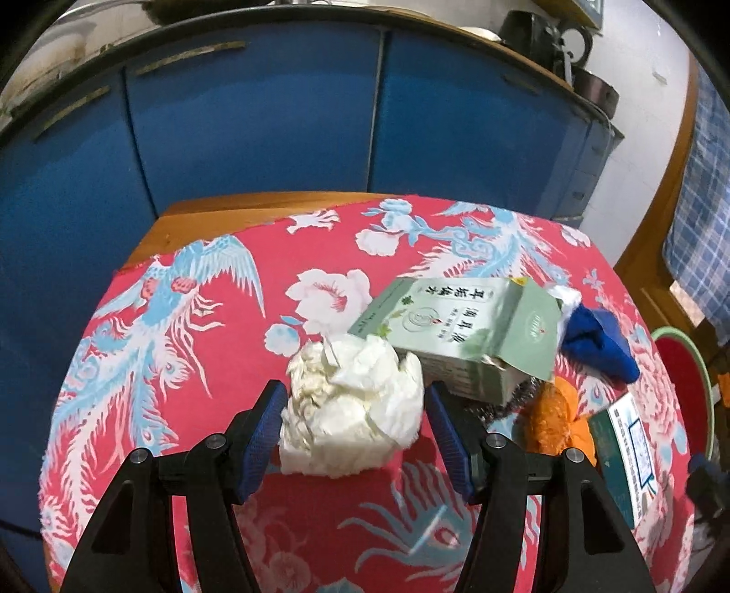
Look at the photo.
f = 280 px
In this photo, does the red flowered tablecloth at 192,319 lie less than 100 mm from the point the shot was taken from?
Nope.
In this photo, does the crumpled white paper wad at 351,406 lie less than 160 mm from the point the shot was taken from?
Yep.
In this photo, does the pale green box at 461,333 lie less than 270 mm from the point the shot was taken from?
Yep.
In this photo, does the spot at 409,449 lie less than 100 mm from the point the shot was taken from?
Nope.
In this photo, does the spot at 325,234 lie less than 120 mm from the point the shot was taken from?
Nope.
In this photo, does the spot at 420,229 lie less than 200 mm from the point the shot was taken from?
Nope.
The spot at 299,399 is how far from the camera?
101 mm.
